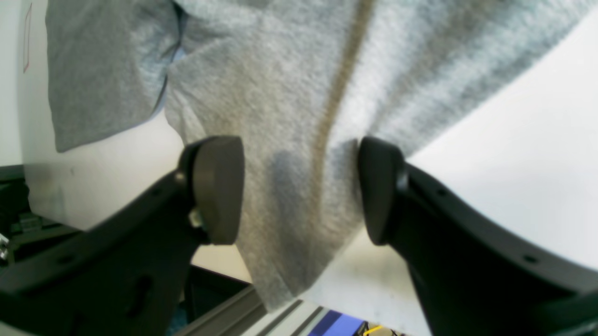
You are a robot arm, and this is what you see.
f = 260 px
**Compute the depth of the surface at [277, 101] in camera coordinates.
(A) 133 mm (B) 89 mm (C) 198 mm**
A

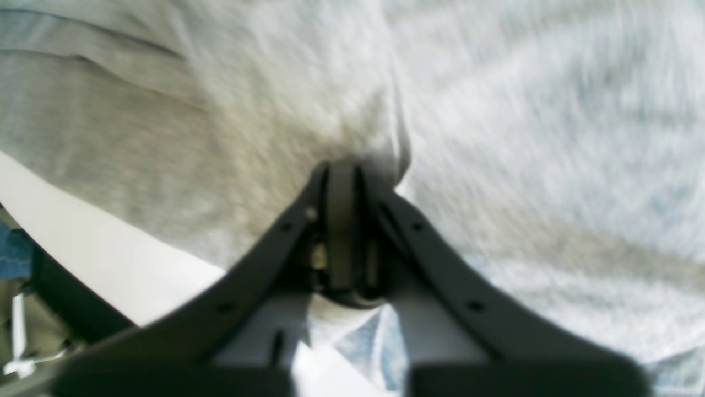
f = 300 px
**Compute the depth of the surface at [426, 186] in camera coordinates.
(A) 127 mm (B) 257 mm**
A

